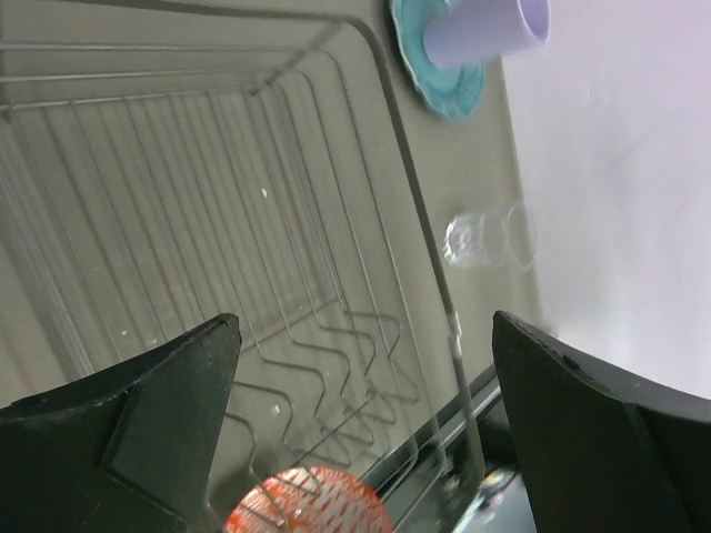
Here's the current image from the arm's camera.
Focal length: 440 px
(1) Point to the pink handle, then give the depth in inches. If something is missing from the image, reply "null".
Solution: null
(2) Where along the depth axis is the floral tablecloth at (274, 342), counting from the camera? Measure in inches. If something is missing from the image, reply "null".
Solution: null
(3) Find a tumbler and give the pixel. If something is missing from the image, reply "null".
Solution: (489, 235)
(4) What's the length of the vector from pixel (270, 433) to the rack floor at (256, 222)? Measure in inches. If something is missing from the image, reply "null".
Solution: Taking depth into account, pixel (270, 433) and the rack floor at (256, 222) are 7.1 inches apart.
